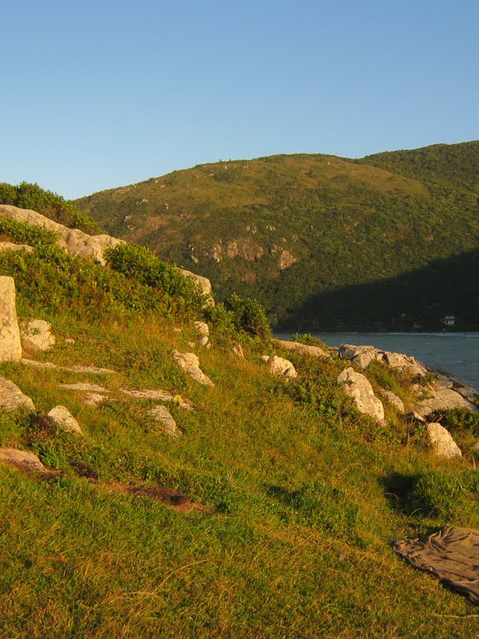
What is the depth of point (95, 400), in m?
8.520
